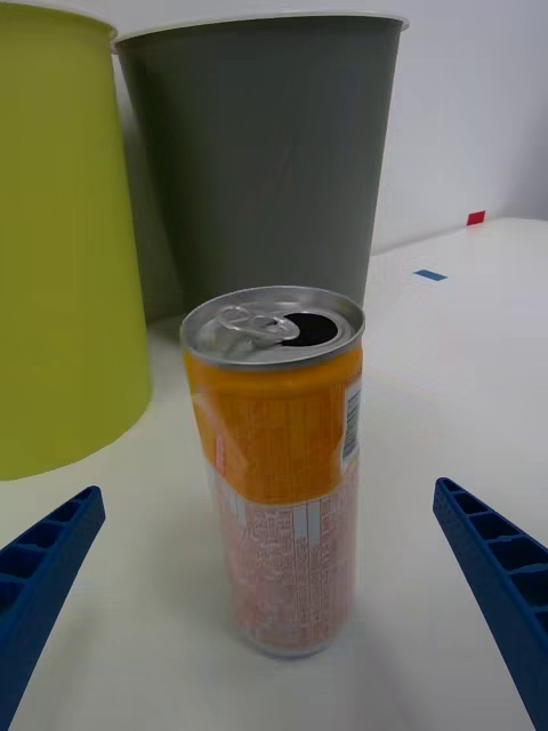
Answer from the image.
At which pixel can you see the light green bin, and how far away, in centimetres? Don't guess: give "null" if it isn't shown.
(56,239), 22.0 cm
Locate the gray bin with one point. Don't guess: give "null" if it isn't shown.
(270,160)
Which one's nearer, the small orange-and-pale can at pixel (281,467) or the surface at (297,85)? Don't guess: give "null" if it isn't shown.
the small orange-and-pale can at pixel (281,467)
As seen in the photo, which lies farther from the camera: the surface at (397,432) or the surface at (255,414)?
the surface at (397,432)
